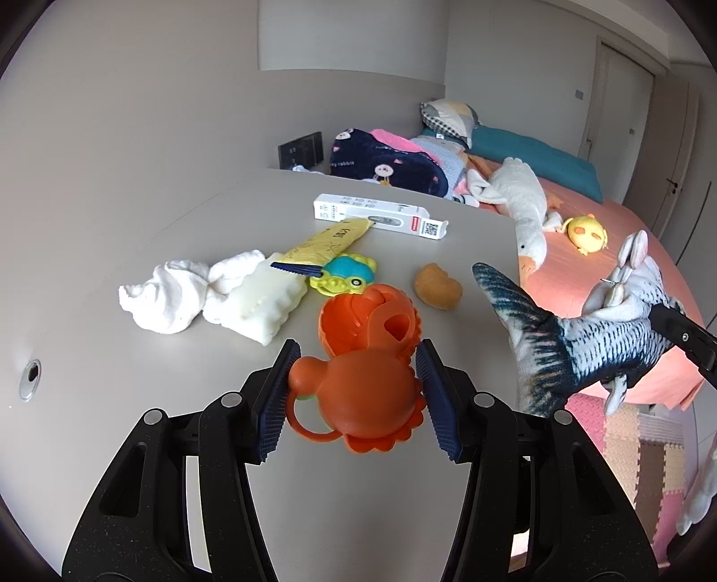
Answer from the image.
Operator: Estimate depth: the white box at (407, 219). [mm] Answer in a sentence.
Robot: From the lens, the white box at (407, 219) is about 327 millimeters away.
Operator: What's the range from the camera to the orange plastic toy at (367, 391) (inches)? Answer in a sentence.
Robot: Relative to the camera, the orange plastic toy at (367, 391) sits at a depth of 3.5 inches.
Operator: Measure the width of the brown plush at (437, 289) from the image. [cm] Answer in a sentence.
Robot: The brown plush at (437, 289) has a width of 3.1 centimeters.
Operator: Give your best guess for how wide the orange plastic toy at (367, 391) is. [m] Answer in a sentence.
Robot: The real-world width of the orange plastic toy at (367, 391) is close to 0.043 meters.
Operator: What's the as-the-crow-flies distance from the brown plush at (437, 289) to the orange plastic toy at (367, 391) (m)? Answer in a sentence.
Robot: Taking depth into account, the brown plush at (437, 289) and the orange plastic toy at (367, 391) are 0.161 meters apart.
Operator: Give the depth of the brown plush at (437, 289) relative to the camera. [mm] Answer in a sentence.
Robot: The brown plush at (437, 289) has a depth from the camera of 232 millimeters.
